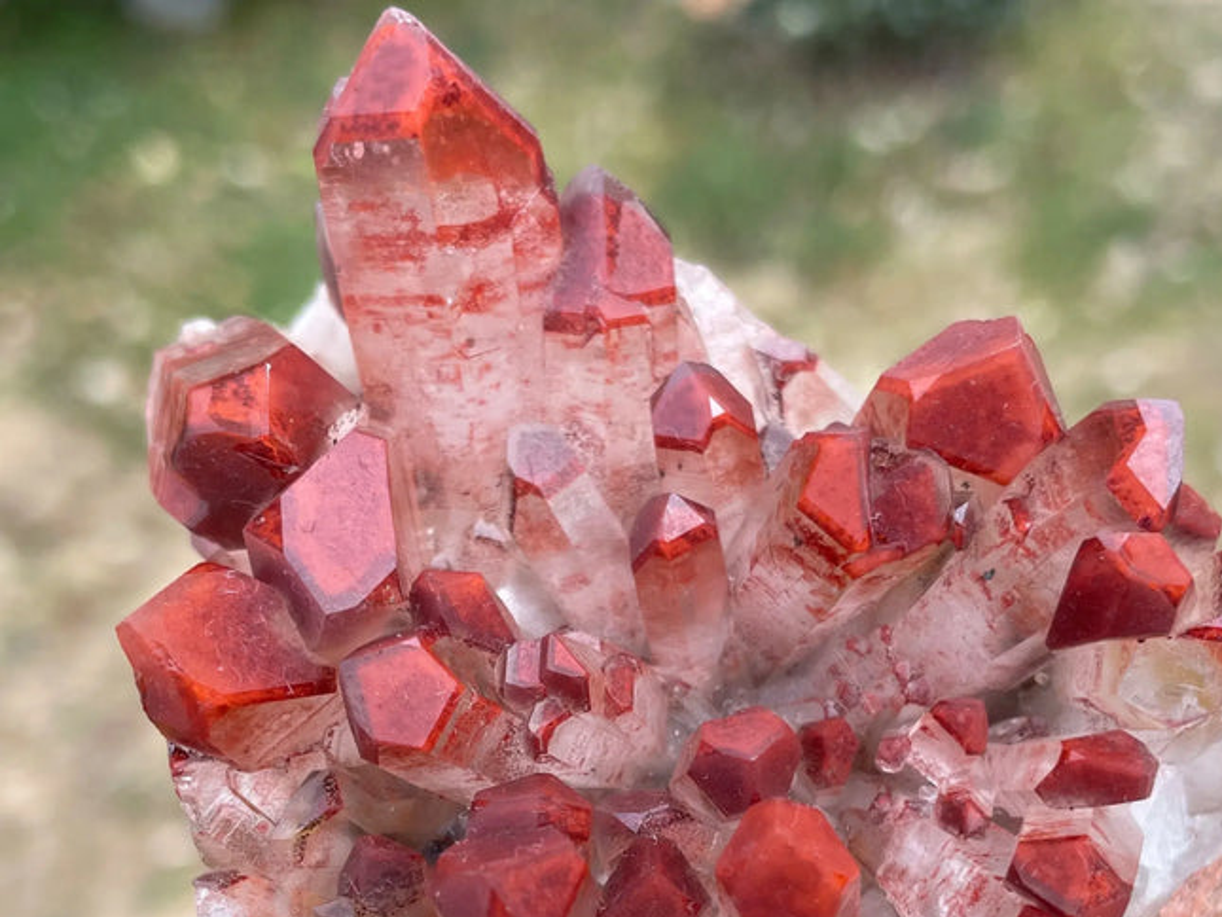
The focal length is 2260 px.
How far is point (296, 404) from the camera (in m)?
0.137
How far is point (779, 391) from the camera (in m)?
0.161
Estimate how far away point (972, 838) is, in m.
0.137
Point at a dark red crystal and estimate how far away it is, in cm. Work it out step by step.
Position in the image: (969, 400)
Edge pixels: (868, 398), (1056, 402)
Apparent span = √((1056 − 868)² + (402 − 398)²) = 188 px
Physical span ≈ 1.1 cm
Distance = focal length × physical span / apparent span = 2260 × 1.1 / 188 = 13.2 cm
